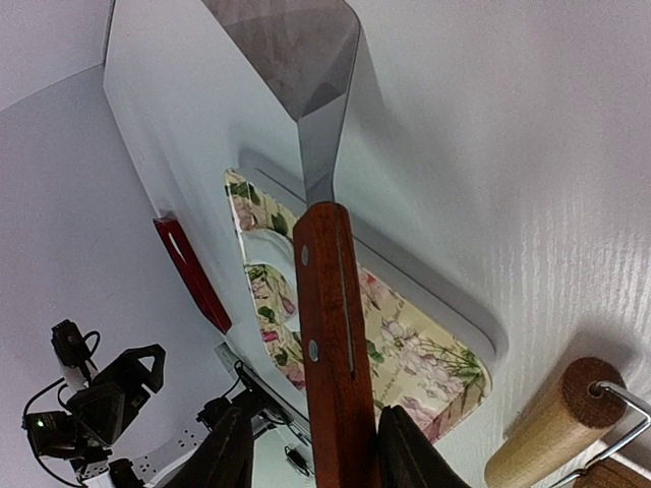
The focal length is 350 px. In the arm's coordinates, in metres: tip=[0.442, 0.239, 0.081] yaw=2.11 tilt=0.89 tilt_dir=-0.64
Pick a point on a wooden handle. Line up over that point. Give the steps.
Wooden handle: pixel (571, 417)
Where the gripper would land: (326, 419)
Error right in the picture ~ 0.062 m
Error up in the picture ~ 0.000 m
Picture right, in the arm's axes = (cos(yaw), sin(yaw)) = (cos(2.11), sin(2.11)) = (-0.513, 0.858)
Picture up, in the arm's axes = (-sin(yaw), cos(yaw)) = (-0.858, -0.513)
Move = error right * picture right + error up * picture up = 0.062 * (-0.513, 0.858) + 0.000 * (-0.858, -0.513) = (-0.032, 0.053) m
Goal = tip + move = (0.442, 0.239) + (-0.032, 0.053) = (0.410, 0.292) m
Distance to move = sqrt((-0.032)**2 + 0.053**2) = 0.062 m
Lined up before moving (within 0.02 m)? 0.062 >= 0.02, so no
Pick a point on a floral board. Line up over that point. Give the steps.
Floral board: pixel (423, 371)
Where the gripper would land: (326, 419)
Error right in the picture ~ -0.001 m
Error up in the picture ~ -0.083 m, ignoring height (the point only appears above the landing spot because of the viewpoint)
Picture right, in the arm's axes = (cos(yaw), sin(yaw)) = (cos(2.11), sin(2.11)) = (-0.513, 0.858)
Picture up, in the arm's axes = (-sin(yaw), cos(yaw)) = (-0.858, -0.513)
Move = error right * picture right + error up * picture up = -0.001 * (-0.513, 0.858) + (-0.083) * (-0.858, -0.513) = (0.072, 0.042) m
Goal = tip + move = (0.442, 0.239) + (0.072, 0.042) = (0.514, 0.281) m
Distance to move = sqrt(0.072**2 + 0.042**2) = 0.083 m
Lined up before moving (within 0.02 m)? 0.083 >= 0.02, so no
